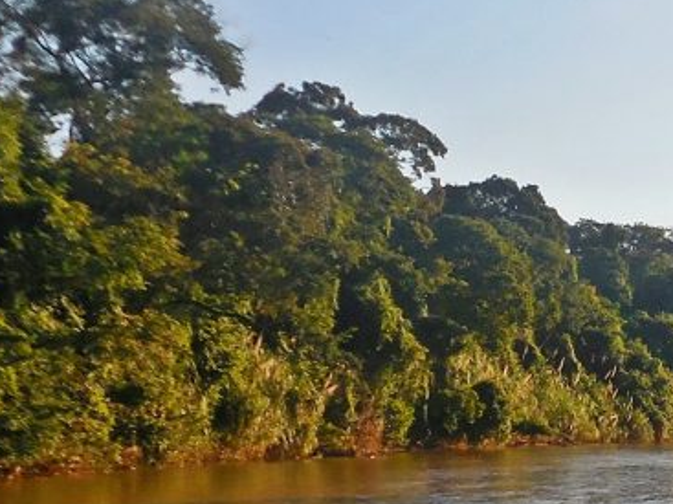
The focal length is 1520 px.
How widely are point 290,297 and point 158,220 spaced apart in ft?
18.8

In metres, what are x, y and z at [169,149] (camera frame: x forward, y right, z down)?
(44.83, -4.71, -2.94)

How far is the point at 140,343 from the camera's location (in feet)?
130

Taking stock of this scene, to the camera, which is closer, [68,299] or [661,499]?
[661,499]

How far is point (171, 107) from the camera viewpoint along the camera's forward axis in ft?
154

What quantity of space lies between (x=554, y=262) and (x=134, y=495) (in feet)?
150

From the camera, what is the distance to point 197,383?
43.2 m

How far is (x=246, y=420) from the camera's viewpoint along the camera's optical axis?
45299 mm

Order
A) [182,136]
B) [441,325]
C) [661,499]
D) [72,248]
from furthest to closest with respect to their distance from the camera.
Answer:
1. [441,325]
2. [182,136]
3. [72,248]
4. [661,499]

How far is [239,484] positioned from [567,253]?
1743 inches

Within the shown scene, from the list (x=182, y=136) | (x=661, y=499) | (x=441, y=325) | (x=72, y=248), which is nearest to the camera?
(x=661, y=499)

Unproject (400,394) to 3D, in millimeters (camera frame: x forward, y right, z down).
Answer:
(54368, 2300, 5102)

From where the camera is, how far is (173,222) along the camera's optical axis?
42294mm

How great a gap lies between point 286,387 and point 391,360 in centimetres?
621

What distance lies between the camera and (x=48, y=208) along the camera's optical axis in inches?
1502

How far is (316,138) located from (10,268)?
21214mm

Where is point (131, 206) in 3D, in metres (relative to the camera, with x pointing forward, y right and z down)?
(42.53, -5.48, -1.24)

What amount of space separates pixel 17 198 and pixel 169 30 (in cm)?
1173

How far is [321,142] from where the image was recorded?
57.0 metres

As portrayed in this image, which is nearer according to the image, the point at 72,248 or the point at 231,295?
the point at 72,248

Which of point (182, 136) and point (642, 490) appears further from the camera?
point (182, 136)

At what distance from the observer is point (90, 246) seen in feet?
125

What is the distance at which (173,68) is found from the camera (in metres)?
48.1
